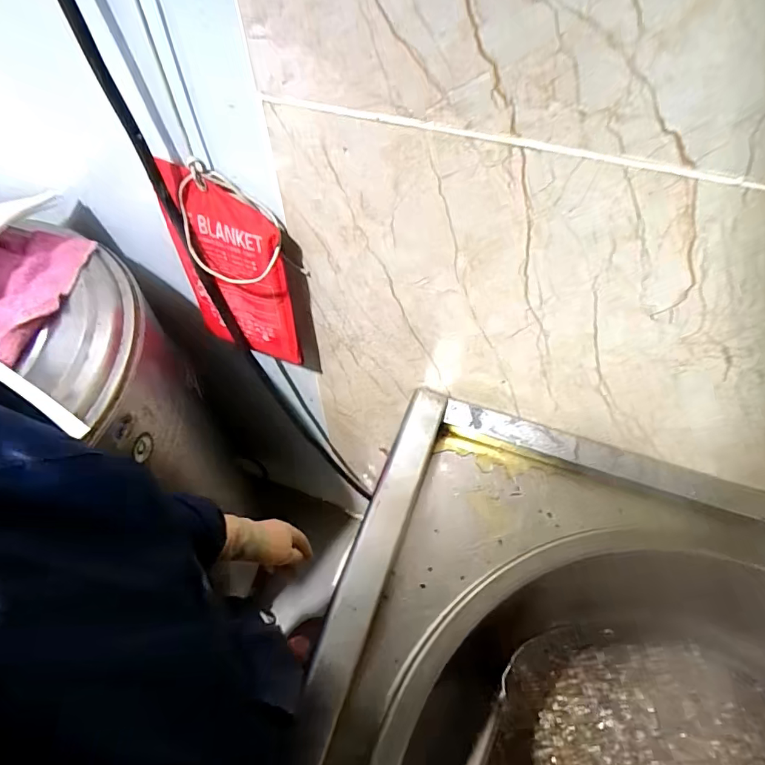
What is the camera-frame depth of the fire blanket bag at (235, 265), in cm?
68.1
